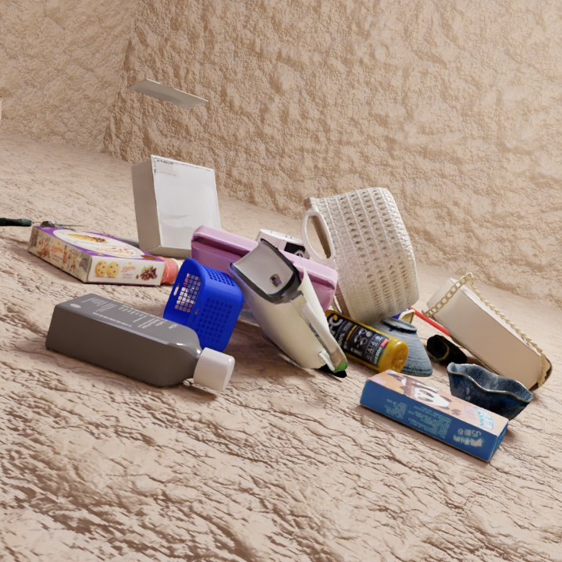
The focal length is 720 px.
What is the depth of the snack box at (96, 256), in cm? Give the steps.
Opposite edges: (28, 248), (164, 269)
Actual size ~ 20.4 cm
Size in the image = sqrt((164 - 28)**2 + (269 - 248)**2) = 138 px
Depth = focal length * actual size / size in the image = 720 * 20.4 / 138 = 106.4 cm
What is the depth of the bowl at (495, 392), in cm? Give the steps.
Opposite edges: (446, 366), (530, 402)
Actual size ~ 11.4 cm
Size in the image = sqrt((530 - 446)**2 + (402 - 366)**2) = 91 px
Depth = focal length * actual size / size in the image = 720 * 11.4 / 91 = 90.2 cm
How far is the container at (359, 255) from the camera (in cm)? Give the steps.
Opposite edges: (337, 194), (387, 317)
Actual size ~ 20.4 cm
Size in the image = sqrt((387 - 337)**2 + (317 - 194)**2) = 133 px
Depth = focal length * actual size / size in the image = 720 * 20.4 / 133 = 110.4 cm
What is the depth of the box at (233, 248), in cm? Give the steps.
Opposite edges: (192, 238), (335, 291)
Actual size ~ 20.8 cm
Size in the image = sqrt((335 - 192)**2 + (291 - 238)**2) = 153 px
Depth = focal length * actual size / size in the image = 720 * 20.8 / 153 = 97.9 cm
